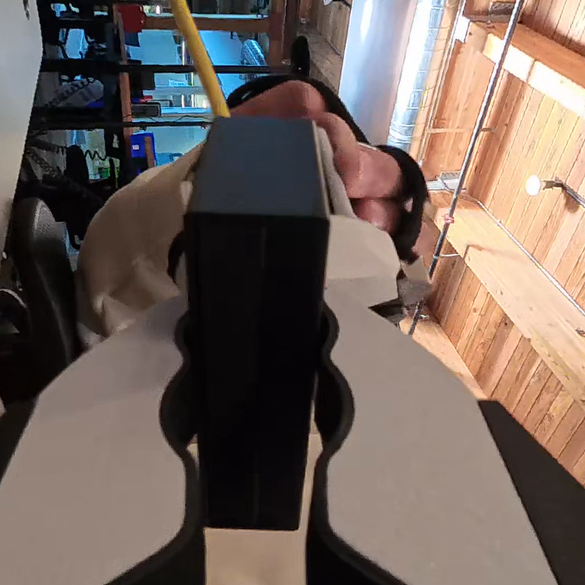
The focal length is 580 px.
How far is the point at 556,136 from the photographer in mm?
3932

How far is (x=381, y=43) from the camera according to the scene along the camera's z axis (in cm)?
448.5

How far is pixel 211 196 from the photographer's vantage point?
9.7 cm

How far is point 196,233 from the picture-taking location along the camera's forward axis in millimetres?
94

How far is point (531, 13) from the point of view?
4.173 metres
